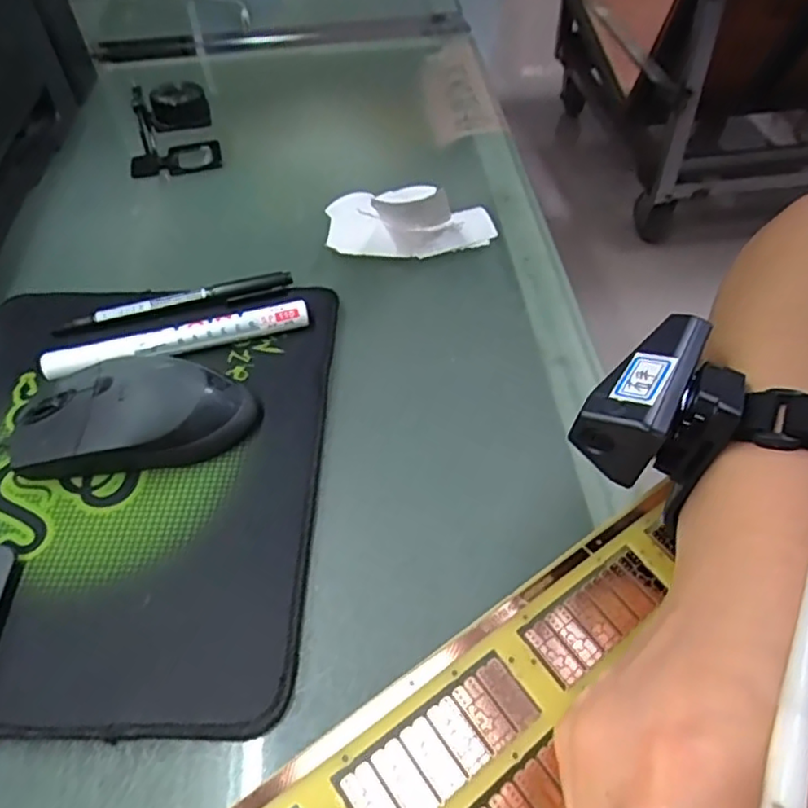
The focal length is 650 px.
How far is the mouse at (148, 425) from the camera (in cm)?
31.0
